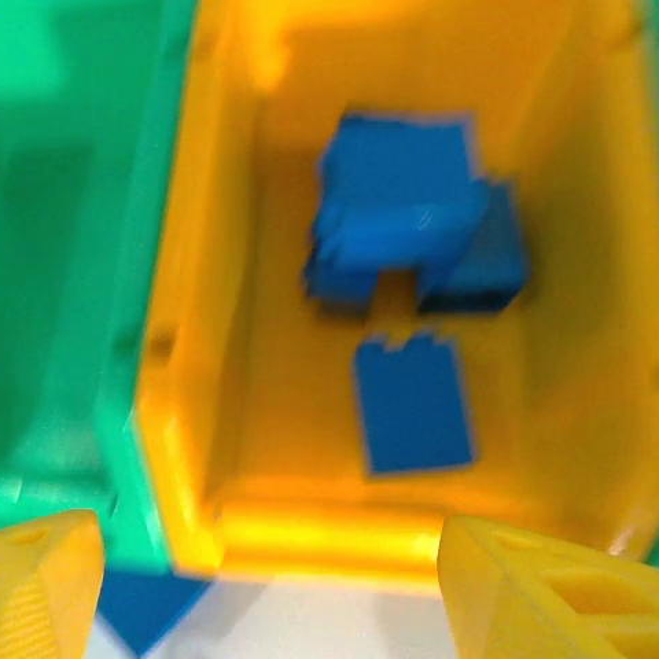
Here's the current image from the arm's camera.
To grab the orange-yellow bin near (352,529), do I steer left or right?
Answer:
My answer: right.
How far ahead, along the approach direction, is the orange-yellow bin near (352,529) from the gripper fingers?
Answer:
The orange-yellow bin near (352,529) is 39 millimeters ahead.
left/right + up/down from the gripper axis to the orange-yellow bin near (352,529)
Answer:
The gripper should go 21 millimeters to the right and 35 millimeters down.
